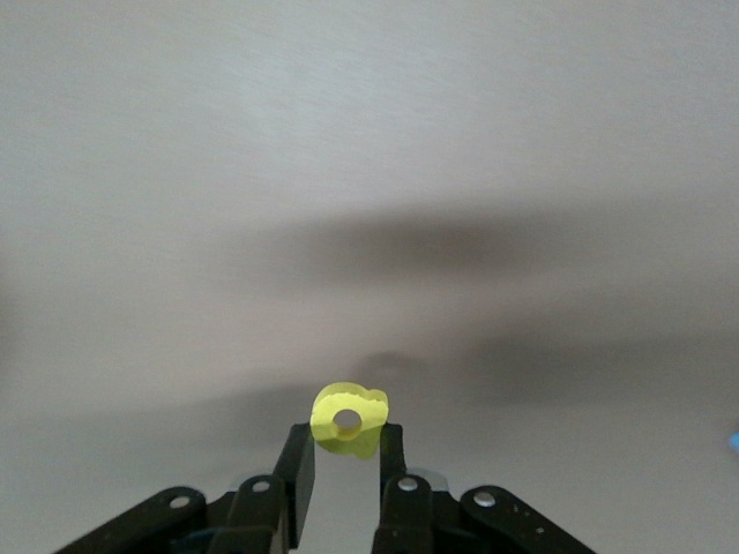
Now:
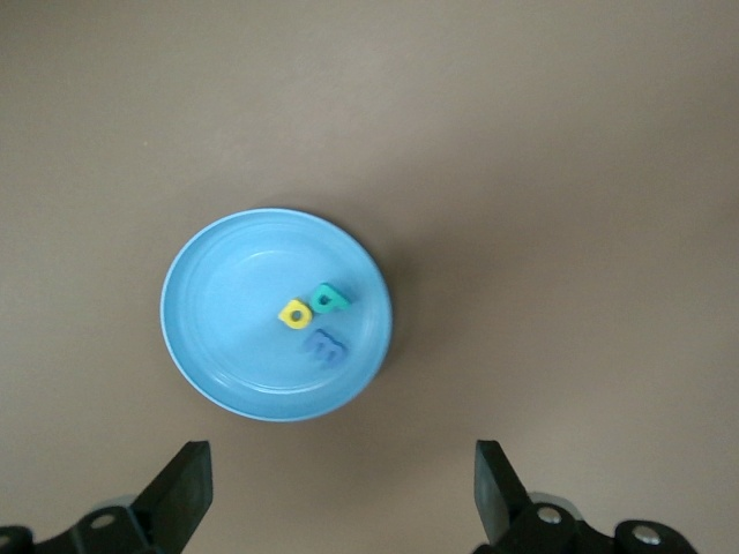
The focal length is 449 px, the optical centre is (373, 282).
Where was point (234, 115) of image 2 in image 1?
out of view
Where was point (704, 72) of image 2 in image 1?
[660, 132]
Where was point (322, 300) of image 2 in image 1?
out of view
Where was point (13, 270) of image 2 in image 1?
out of view
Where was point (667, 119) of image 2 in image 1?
[561, 199]
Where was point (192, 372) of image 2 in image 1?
out of view
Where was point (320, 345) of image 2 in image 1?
out of view
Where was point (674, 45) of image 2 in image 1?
[616, 52]
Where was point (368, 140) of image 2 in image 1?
out of view
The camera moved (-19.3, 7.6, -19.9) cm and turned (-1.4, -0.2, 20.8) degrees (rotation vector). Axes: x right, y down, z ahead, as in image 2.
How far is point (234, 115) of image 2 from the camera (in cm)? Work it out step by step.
Match in image 1: out of view, so can't triangulate
Estimated depth ≈ 36.4 cm
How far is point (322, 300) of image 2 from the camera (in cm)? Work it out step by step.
Match in image 1: out of view, so can't triangulate
Estimated depth ≈ 40.2 cm
